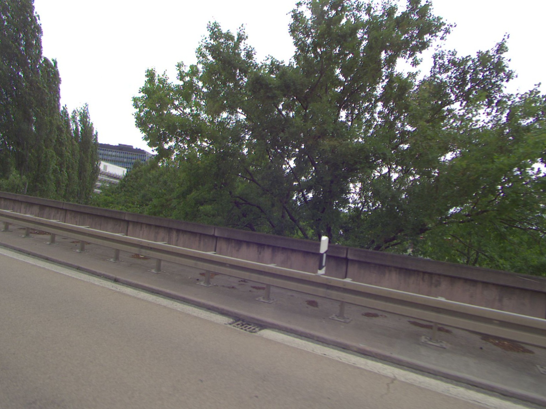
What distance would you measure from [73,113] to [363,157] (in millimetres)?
60478

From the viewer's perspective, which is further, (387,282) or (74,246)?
(74,246)

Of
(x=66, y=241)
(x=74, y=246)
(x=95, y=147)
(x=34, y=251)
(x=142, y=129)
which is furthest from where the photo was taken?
(x=95, y=147)

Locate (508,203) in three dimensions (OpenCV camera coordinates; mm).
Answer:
(4612, -17, 6532)

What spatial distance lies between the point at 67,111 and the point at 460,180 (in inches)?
1991

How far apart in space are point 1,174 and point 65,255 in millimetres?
24740

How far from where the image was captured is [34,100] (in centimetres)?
2429

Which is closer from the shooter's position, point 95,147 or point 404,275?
point 404,275

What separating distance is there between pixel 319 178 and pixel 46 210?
9192 mm

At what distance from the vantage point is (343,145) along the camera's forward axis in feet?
22.4

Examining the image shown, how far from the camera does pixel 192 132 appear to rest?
10.1 metres

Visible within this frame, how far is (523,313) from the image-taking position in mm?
4960

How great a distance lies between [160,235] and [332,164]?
452 cm

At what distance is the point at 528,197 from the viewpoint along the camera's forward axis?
5525 mm

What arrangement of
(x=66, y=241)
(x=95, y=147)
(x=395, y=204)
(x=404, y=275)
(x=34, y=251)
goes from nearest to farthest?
(x=404, y=275)
(x=395, y=204)
(x=34, y=251)
(x=66, y=241)
(x=95, y=147)

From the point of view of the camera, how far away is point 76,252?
8.19 meters

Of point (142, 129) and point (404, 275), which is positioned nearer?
point (404, 275)

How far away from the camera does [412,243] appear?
666cm

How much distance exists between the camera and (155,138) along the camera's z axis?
11.5m

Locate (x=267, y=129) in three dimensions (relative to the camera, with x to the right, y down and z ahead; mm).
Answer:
(-124, -1563, 7376)

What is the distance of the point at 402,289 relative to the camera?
572 cm

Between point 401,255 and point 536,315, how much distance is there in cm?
247

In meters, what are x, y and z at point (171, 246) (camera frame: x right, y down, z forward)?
(-2.10, 0.85, 7.01)
